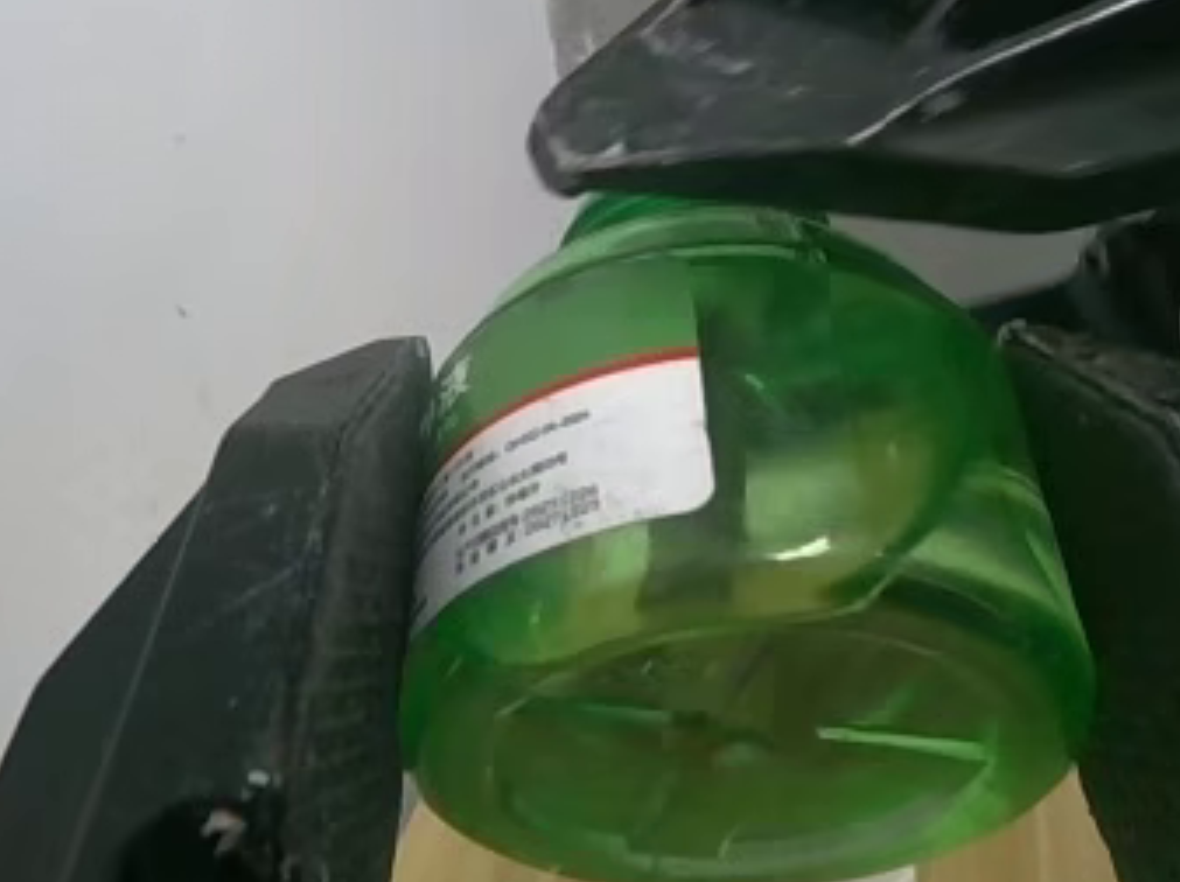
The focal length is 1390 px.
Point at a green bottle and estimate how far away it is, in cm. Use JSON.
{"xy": [751, 638], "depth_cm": 7.2}
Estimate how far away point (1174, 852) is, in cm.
7.3
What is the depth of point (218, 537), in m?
0.07
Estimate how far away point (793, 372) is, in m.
0.08
